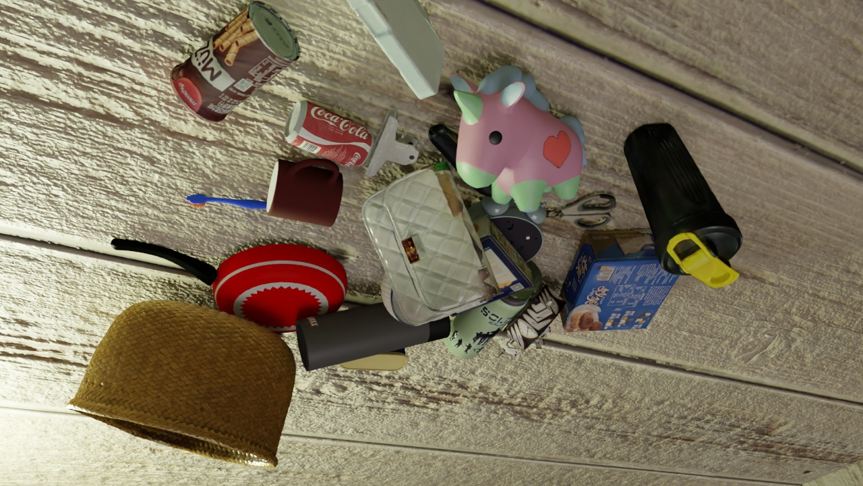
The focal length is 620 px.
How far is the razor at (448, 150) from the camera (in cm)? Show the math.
Opposite edges: (431, 126), (491, 194)
Real span parallel to the image plane ≈ 11.8 cm
Span in the image = √((491 - 431)² + (194 - 126)²) = 91 px
Depth = focal length × real span / span in the image = 620 × 11.8 / 91 = 80.4 cm
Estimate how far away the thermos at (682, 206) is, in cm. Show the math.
Opposite edges: (640, 125), (721, 287)
Real span parallel to the image plane ≈ 22.4 cm
Span in the image = √((721 - 640)² + (287 - 125)²) = 181 px
Depth = focal length × real span / span in the image = 620 × 22.4 / 181 = 76.7 cm
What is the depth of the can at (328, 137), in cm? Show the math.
Opposite edges: (287, 118), (370, 151)
Real span parallel to the image plane ≈ 10.7 cm
Span in the image = √((370 - 287)² + (151 - 118)²) = 89 px
Depth = focal length × real span / span in the image = 620 × 10.7 / 89 = 74.5 cm
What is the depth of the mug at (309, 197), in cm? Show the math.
Opposite edges: (268, 192), (342, 192)
Real span parallel to the image plane ≈ 9.5 cm
Span in the image = 342 - 268 = 74 px
Depth = focal length × real span / span in the image = 620 × 9.5 / 74 = 79.6 cm
